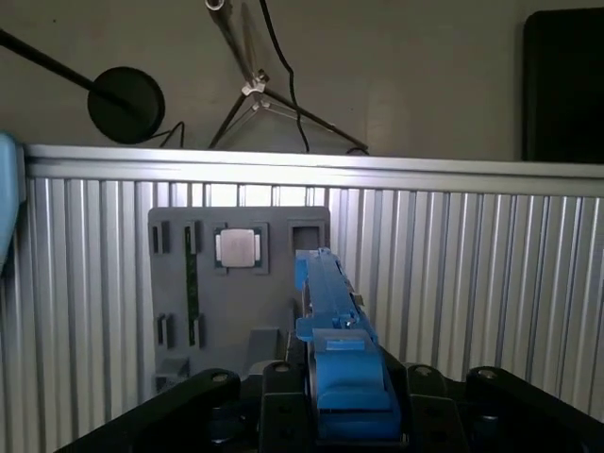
**Tell me the distance from the viewpoint to pixel (435, 30). Answer in mm. Use a full sentence.**
Pixel (435, 30) has a depth from the camera of 1215 millimetres.

**I want to know how far pixel (124, 309) is from the camera. Answer in mm. Use a full sentence.**
The depth of pixel (124, 309) is 436 millimetres.

**Between pixel (432, 336) and pixel (152, 91), which is at greater depth? Use a full sentence.**
Given pixel (432, 336) and pixel (152, 91), the farther one from the lens is pixel (152, 91).

**Not the pixel distance, the real one: how far is pixel (324, 408) from pixel (340, 61)? Answer in mm. Use a full sentence.**
The distance from pixel (324, 408) to pixel (340, 61) is 1267 millimetres.

**Can you tell if pixel (340, 61) is closer to the camera than pixel (324, 408)?**
nope

**Estimate the distance from the camera to pixel (459, 153). Answer in mm. Use a full sentence.**
Relative to the camera, pixel (459, 153) sits at a depth of 1225 millimetres.

**distance from pixel (152, 91) to pixel (124, 309)? Answer in mm. Use a full sentence.**
The direct distance between pixel (152, 91) and pixel (124, 309) works out to 962 millimetres.

